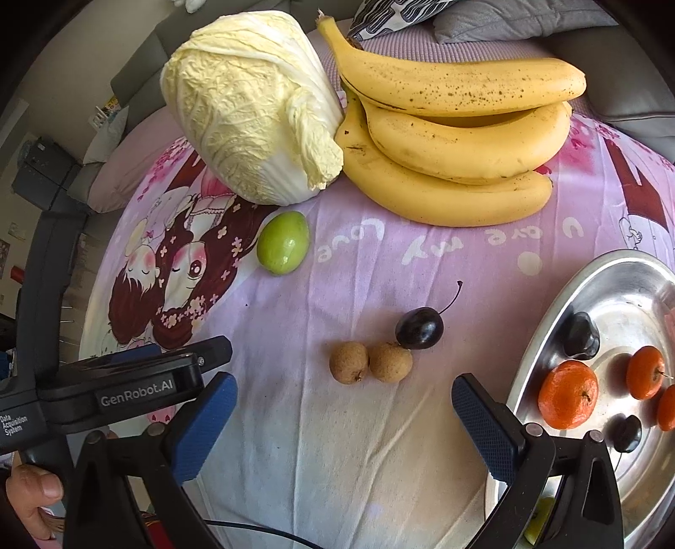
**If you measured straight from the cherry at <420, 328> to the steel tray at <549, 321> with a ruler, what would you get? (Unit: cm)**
7.4

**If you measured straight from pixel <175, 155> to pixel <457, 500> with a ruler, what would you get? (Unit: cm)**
61.9

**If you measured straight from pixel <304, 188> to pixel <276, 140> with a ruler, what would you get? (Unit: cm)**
5.5

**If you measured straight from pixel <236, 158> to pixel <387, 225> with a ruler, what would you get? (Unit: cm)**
11.6

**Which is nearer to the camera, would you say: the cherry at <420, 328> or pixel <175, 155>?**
cherry at <420, 328>

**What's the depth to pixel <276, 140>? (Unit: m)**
0.127

